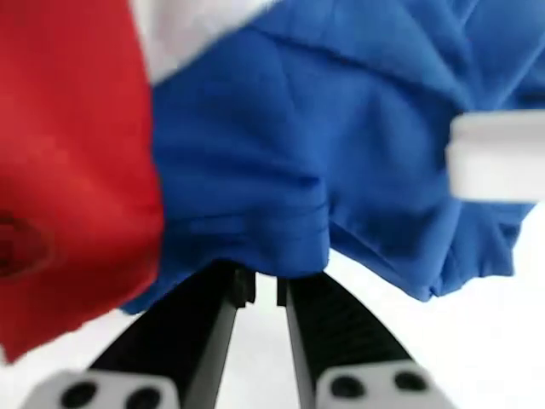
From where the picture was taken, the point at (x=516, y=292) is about 6.2 inches away.
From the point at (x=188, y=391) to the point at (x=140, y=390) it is 0.3 inches.
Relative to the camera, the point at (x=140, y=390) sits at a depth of 2.8 inches.
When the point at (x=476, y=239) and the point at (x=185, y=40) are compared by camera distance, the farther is the point at (x=476, y=239).
